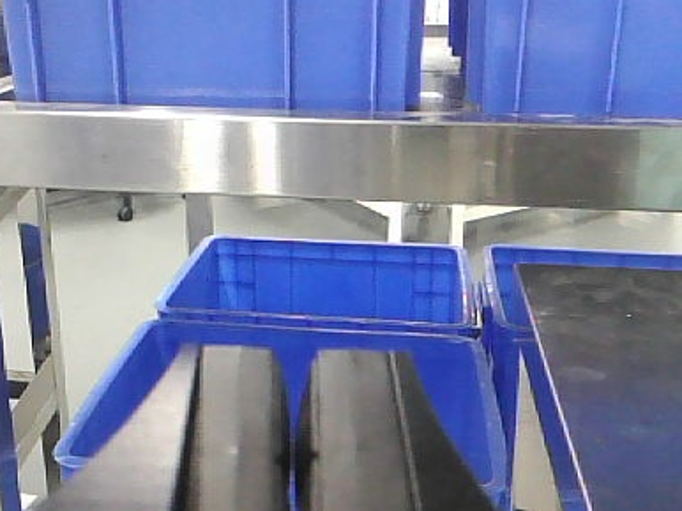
[INFO] 3D dist pixel [405, 45] to pixel [257, 57]: 110 mm
[INFO] pixel [98, 400] ↔ pixel [200, 29] distance: 421 mm
[INFO] pixel [198, 92] depth: 666 mm
[INFO] estimated depth of pixel [363, 294]: 1364 mm
